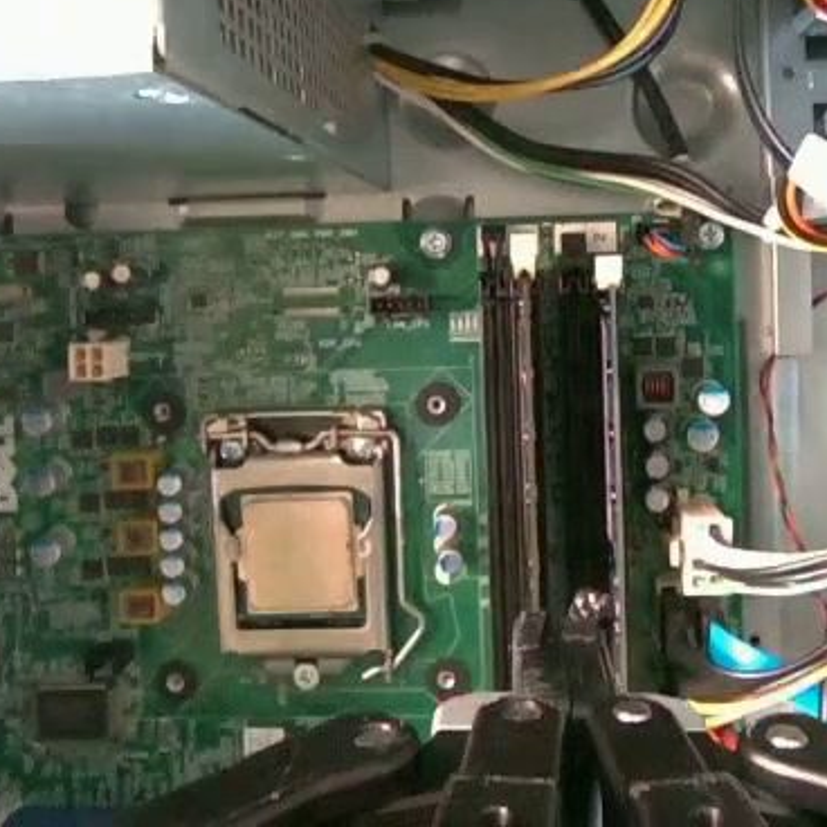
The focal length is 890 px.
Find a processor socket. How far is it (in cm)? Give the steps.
Position in the image: (300, 477)
Endpoints: (301, 412), (301, 659)
Apparent span = 659 - 412 = 247 px
Physical span: about 6.7 cm
Distance from the camera = focal length * physical span / apparent span = 890 * 6.7 / 247 = 24.1 cm
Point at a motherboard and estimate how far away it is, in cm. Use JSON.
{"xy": [241, 484], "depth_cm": 23.8}
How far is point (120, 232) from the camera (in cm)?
24.3
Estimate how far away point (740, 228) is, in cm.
22.5
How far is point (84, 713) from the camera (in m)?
0.25
